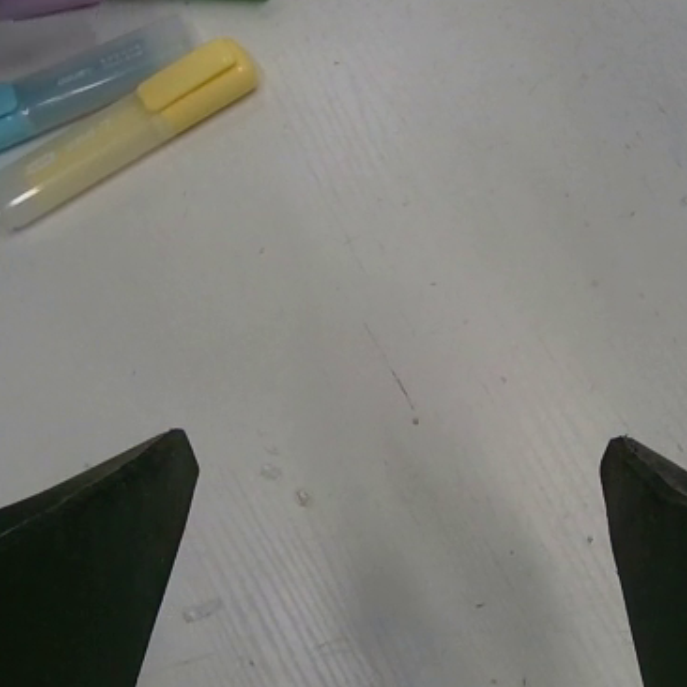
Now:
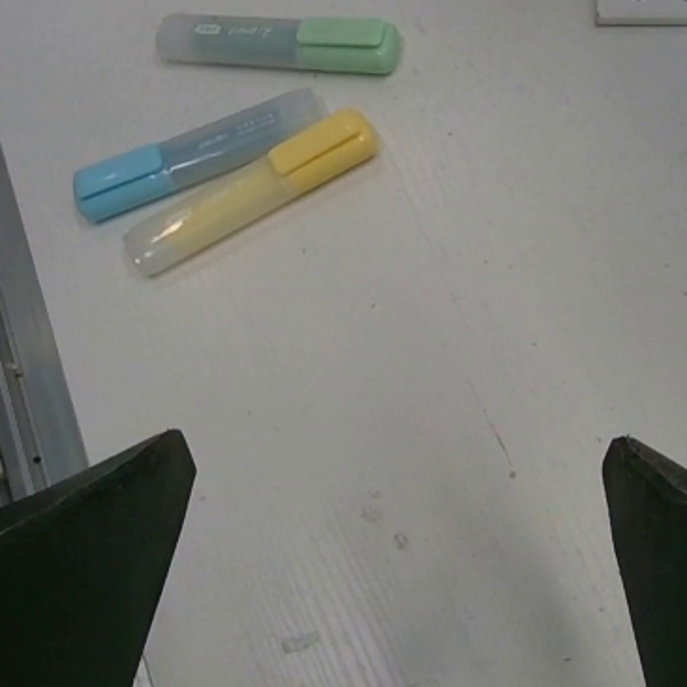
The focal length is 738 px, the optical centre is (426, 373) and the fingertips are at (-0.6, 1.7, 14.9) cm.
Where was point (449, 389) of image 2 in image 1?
[346, 336]
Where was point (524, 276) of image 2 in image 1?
[421, 213]
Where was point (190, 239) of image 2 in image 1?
[56, 187]
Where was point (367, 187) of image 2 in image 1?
[249, 123]
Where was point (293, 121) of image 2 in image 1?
[163, 52]
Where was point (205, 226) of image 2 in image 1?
[71, 172]
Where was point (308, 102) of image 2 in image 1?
[179, 31]
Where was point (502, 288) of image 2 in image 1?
[398, 226]
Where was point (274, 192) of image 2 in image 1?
[147, 132]
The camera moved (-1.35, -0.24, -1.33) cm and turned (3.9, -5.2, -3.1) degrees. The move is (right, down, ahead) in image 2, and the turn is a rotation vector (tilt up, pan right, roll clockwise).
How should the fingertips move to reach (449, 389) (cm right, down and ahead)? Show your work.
Same point in image 1: (346, 336)
Lens distortion: small
Without the rotation = (346, 336) rotated by (-3.9, 5.2, 3.1) degrees = (414, 384)
Disparity in x = 414 - 449 = -35 px
Pixels from centre = 414 - 426 = -12 px
Depth = (focal length * move right - pixels from centre * move ahead) / disparity = (738 * (-1.35) - (-12) * (-1.33)) / (-35) = (-996.3 - 15.96) / (-35) = -1012.26 / (-35) = 28.9 cm
Right of the camera = (x - centre x) * depth / focal length = (449 - 426) * 28.9 / 738 = 0.9 cm
Down from the camera = (y - centre y) * depth / focal length = (389 - 373) * 28.9 / 738 = 0.6 cm
From the fingertips = (right, down, depth) - fingertips = (0.9, 0.6, 28.9) - (-0.6, 1.7, 14.9) = (1.5, -1.1, 14.0) cm
Between the fingers? no
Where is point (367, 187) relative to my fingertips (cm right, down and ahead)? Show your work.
Same point in image 1: (249, 123)
Lens distortion: small
Without the rotation = (249, 123) rotated by (-3.9, 5.2, 3.1) degrees = (333, 174)
Disparity in x = 333 - 367 = -34 px
Pixels from centre = 333 - 426 = -93 px
Depth = (focal length * move right - pixels from centre * move ahead) / disparity = (738 * (-1.35) - (-93) * (-1.33)) / (-34) = (-996.3 - 123.69) / (-34) = -1119.99 / (-34) = 32.9 cm
Right of the camera = (x - centre x) * depth / focal length = (367 - 426) * 32.9 / 738 = -2.6 cm
Down from the camera = (y - centre y) * depth / focal length = (187 - 373) * 32.9 / 738 = -8.3 cm
From the fingertips = (right, down, depth) - fingertips = (-2.6, -8.3, 32.9) - (-0.6, 1.7, 14.9) = (-2.0, -10.0, 18.0) cm
Between the fingers? no
